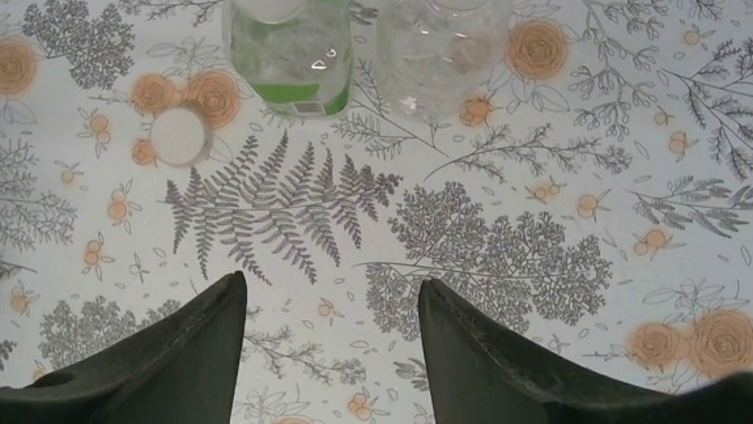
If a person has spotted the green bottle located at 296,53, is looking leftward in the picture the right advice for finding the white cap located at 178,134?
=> yes
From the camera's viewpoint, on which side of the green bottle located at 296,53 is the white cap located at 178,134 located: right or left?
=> left
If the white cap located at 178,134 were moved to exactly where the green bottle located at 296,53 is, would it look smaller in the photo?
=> no
